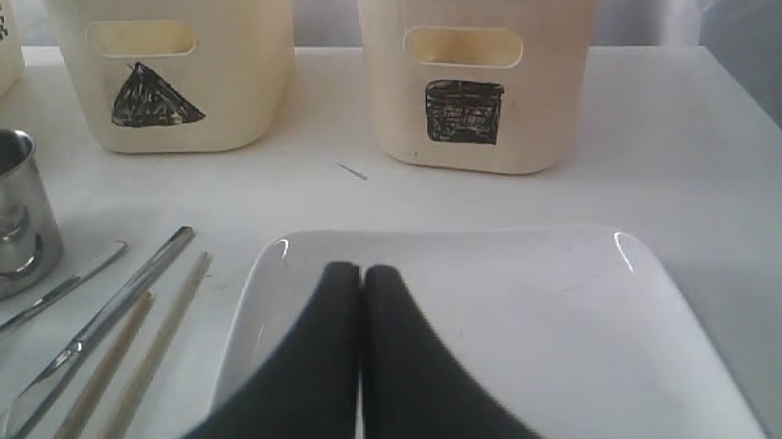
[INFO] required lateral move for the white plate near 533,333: right
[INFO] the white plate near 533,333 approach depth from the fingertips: 8.0 inches
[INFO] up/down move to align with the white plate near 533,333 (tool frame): down by 6.4 inches
